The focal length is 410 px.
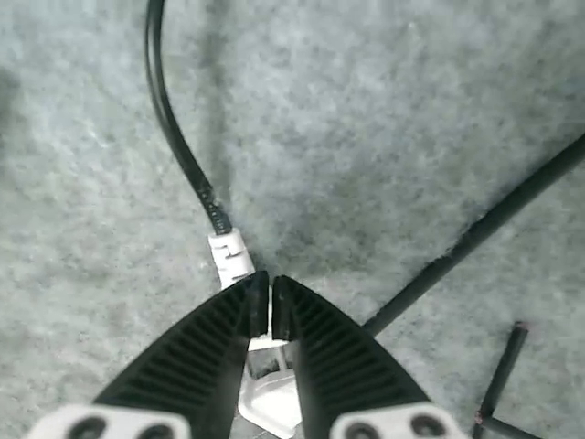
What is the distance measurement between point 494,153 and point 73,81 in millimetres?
118

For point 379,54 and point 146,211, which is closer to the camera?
point 379,54

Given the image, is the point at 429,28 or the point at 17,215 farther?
the point at 17,215

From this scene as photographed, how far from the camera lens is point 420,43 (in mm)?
105

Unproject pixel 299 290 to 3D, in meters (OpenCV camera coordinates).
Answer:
(0.003, 0.022, 0.119)

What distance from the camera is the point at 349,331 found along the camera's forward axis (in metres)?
0.10

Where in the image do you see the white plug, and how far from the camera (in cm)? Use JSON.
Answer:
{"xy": [229, 256], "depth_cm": 13.0}

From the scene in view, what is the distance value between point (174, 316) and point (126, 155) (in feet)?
0.20

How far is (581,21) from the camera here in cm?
10.2

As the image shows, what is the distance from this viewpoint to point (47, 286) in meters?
0.14

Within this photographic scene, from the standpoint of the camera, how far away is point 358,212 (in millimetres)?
127

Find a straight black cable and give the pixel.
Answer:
(484, 229)

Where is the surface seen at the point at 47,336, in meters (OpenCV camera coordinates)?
(-0.089, 0.045, 0.154)

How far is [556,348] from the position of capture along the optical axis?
0.487 ft

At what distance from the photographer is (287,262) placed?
13.6cm

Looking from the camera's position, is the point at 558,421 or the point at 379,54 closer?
the point at 379,54

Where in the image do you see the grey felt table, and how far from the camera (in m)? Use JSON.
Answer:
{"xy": [411, 110], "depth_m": 0.113}

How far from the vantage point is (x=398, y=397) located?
83 millimetres

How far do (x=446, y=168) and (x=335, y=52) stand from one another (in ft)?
0.15

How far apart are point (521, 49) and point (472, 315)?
8.5 cm
